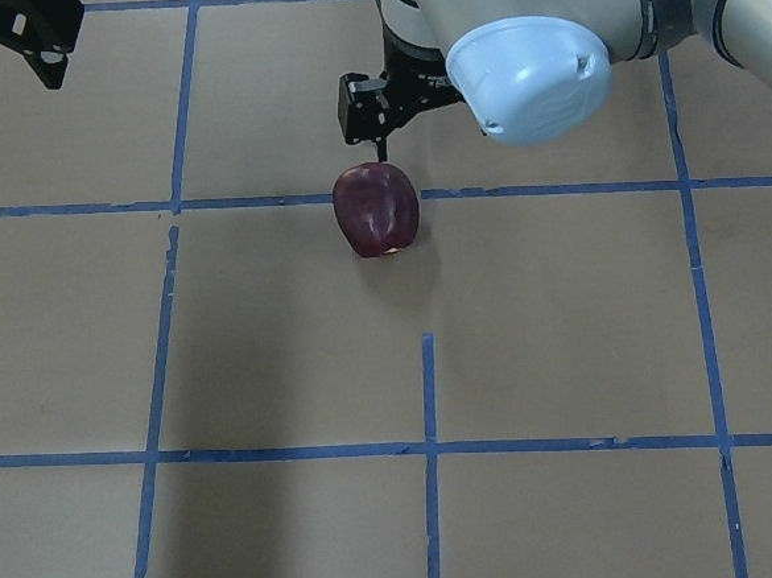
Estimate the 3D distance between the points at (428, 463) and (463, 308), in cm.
14.1
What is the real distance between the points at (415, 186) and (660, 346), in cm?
26.1
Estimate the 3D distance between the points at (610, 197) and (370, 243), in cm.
23.6
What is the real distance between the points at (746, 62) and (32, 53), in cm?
36.5
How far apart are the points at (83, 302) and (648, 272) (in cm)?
52.3
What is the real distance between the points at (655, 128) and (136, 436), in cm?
56.1
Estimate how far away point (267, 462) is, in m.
0.788
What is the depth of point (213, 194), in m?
0.897
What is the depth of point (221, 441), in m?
0.798
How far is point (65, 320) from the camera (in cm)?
85.4
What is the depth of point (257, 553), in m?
0.758
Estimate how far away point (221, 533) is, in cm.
76.8
